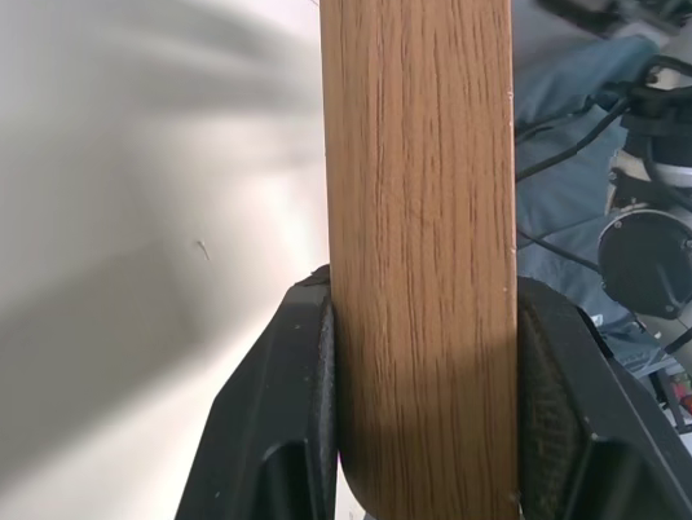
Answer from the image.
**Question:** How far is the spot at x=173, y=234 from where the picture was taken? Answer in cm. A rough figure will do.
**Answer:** 22 centimetres

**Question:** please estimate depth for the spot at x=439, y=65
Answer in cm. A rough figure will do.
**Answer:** 7 centimetres

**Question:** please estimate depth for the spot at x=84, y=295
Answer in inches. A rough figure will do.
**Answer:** 7 inches

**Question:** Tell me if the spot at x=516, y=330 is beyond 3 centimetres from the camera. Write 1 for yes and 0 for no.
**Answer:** 1

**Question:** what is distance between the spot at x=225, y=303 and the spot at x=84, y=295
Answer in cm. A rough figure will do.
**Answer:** 8 centimetres

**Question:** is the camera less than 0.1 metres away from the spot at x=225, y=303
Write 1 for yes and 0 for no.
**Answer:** 0

